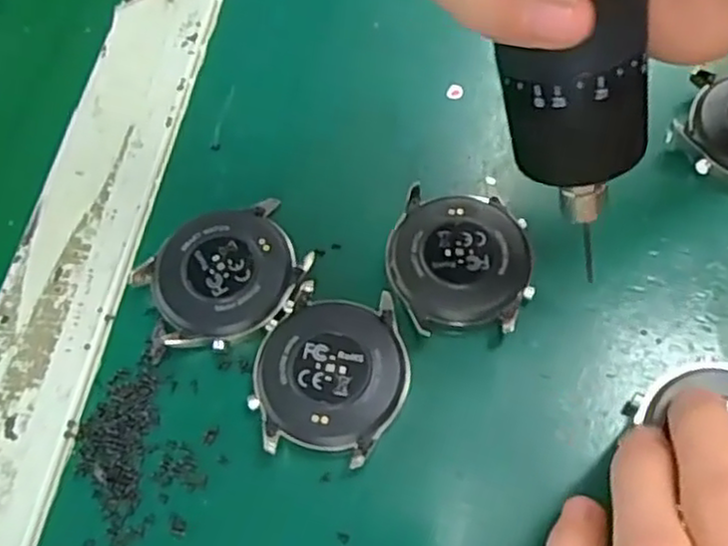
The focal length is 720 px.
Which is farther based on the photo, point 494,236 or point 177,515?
point 494,236

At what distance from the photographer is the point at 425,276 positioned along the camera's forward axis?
0.734ft

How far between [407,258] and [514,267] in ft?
0.110

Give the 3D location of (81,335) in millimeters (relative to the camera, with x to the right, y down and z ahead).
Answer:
(-91, 20, 231)

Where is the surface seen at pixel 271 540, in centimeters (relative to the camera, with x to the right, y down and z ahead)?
(-2.6, 7.5, 20.1)

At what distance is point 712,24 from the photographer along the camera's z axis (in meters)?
0.173

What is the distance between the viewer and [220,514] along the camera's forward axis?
20.4 centimetres

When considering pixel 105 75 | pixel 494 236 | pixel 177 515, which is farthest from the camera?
pixel 105 75

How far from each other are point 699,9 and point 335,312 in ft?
0.413

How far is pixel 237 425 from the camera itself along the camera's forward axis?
216mm

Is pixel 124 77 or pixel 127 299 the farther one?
pixel 124 77

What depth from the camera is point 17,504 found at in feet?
0.685

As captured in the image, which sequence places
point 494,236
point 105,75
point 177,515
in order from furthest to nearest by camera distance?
1. point 105,75
2. point 494,236
3. point 177,515

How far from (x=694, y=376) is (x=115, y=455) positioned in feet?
0.566

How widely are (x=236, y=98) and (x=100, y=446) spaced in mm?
135

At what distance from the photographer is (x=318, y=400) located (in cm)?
20.7

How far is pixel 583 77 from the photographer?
0.516ft

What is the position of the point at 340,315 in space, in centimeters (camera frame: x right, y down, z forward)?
(-0.7, 1.3, 22.0)

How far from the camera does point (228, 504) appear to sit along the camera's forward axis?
206 millimetres

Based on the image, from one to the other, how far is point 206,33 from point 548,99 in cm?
17.2

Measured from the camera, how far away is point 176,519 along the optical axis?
0.204 meters

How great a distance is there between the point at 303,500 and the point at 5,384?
0.102 m

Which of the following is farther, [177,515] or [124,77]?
[124,77]
